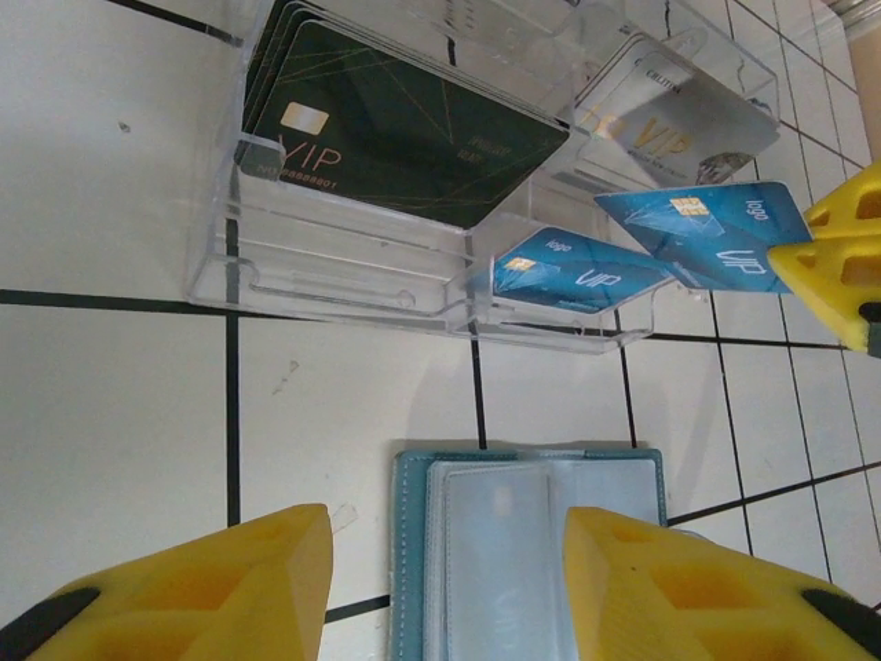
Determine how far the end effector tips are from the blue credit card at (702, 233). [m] I estimate 0.134 m.
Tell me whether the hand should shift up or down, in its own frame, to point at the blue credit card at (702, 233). It's up in the gripper's frame.
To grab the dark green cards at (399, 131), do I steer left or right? Looks like left.
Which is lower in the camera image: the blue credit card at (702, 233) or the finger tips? In the camera image, the finger tips appear lower than the blue credit card at (702, 233).
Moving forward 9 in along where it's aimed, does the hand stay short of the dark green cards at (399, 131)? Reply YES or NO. NO
